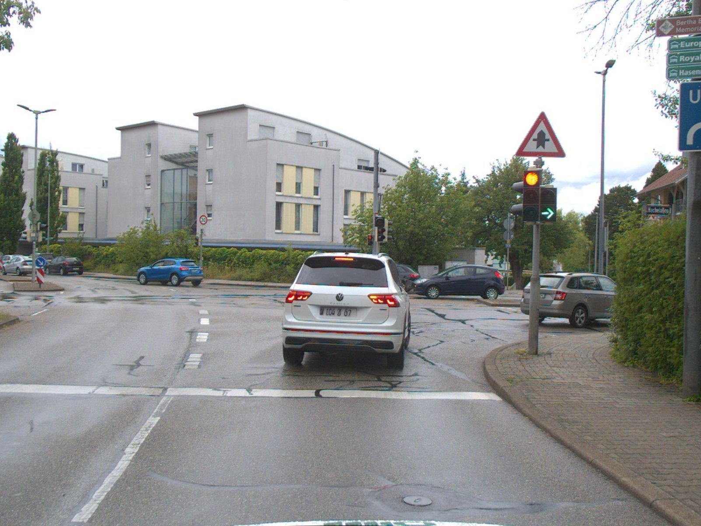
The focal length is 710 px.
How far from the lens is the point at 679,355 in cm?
896

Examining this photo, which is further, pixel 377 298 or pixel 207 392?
pixel 377 298

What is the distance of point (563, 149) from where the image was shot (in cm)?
1196

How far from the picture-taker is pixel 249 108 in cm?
5465

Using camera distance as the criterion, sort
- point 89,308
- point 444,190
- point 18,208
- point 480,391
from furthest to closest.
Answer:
point 18,208 > point 444,190 > point 89,308 > point 480,391

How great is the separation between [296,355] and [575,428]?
14.0 feet

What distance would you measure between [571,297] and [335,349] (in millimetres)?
11799

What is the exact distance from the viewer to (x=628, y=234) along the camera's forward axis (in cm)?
1072

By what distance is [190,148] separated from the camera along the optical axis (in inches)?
2583

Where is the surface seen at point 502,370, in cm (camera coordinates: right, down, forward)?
(212, 142, 991)

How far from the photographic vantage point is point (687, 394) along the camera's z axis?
827 cm

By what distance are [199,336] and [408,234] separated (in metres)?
25.9

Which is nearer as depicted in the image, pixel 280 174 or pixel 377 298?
pixel 377 298

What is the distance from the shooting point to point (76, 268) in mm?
54929

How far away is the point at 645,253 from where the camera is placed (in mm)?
10120

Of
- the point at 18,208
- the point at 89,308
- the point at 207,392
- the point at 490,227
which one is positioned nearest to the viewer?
the point at 207,392

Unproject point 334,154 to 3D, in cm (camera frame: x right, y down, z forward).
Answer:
(-137, -857, 5846)

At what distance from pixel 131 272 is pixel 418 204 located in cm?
2457

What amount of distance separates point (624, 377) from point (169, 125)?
59.4m

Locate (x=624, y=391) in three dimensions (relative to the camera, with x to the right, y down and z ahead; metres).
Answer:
(3.26, 1.46, 8.48)

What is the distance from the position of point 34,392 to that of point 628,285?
822 cm

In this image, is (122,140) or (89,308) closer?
(89,308)

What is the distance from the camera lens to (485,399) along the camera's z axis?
27.0 ft
